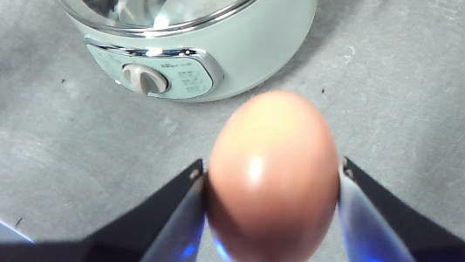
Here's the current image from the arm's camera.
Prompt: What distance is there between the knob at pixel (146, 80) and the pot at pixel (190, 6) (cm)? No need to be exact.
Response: roughly 14 cm

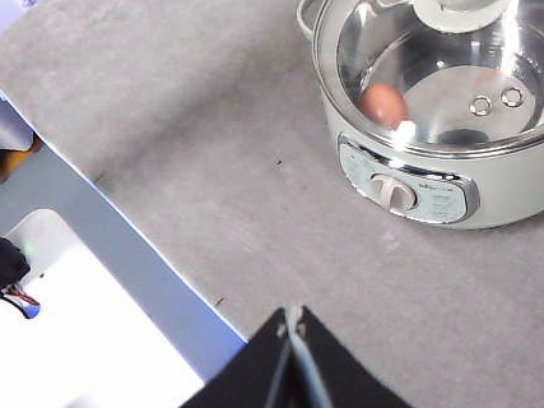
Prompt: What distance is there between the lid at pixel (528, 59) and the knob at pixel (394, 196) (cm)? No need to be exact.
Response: roughly 20 cm

